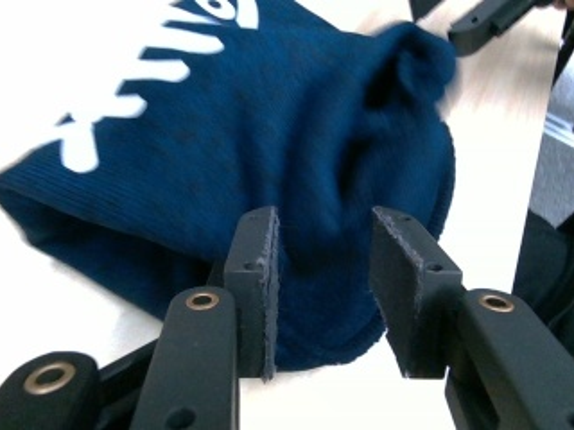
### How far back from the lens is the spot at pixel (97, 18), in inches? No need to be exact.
10 in from the camera.

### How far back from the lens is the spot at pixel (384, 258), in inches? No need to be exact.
4 in from the camera.

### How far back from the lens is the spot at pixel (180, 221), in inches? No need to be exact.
5 in from the camera.

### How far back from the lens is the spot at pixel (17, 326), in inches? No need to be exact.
7 in from the camera.

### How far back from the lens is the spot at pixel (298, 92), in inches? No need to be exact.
6 in from the camera.

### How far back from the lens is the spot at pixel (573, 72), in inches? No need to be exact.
54 in from the camera.

